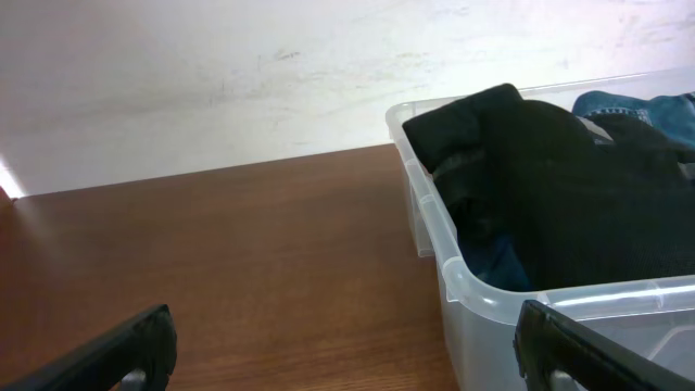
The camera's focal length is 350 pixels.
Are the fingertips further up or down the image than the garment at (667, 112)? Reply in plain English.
The fingertips are further down in the image.
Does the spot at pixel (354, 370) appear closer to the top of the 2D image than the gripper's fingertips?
No.
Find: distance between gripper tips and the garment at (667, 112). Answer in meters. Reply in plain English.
The garment at (667, 112) sits 0.399 metres from the gripper's fingertips.
